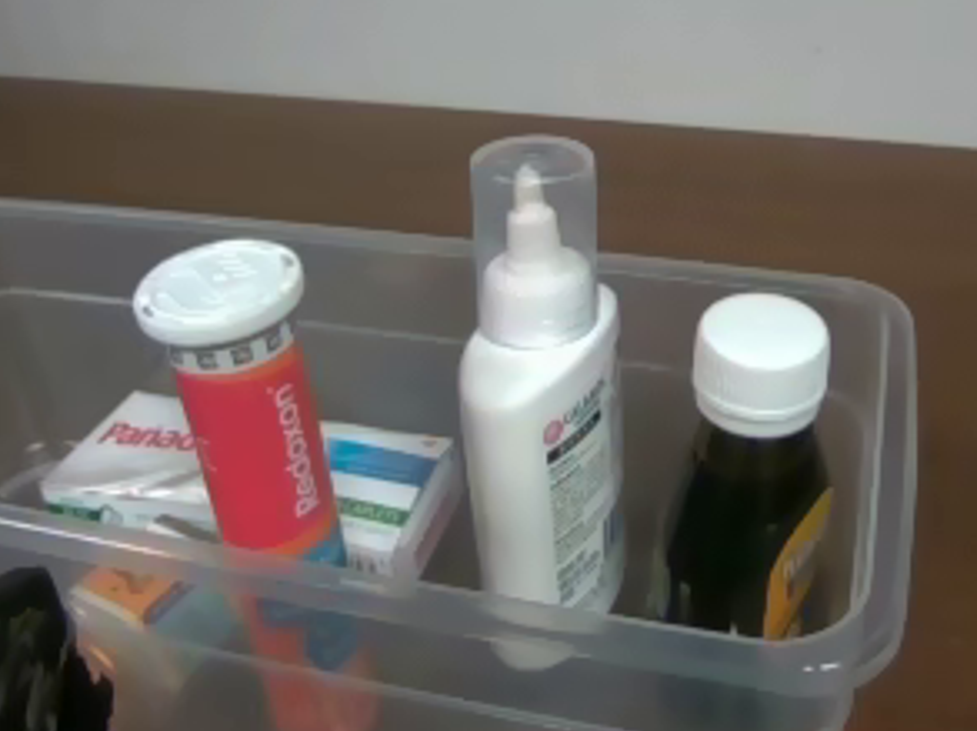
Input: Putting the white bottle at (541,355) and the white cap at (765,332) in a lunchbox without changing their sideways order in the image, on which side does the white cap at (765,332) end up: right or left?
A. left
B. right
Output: B
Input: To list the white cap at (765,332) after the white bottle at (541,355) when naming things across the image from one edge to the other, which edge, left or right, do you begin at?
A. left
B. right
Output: A
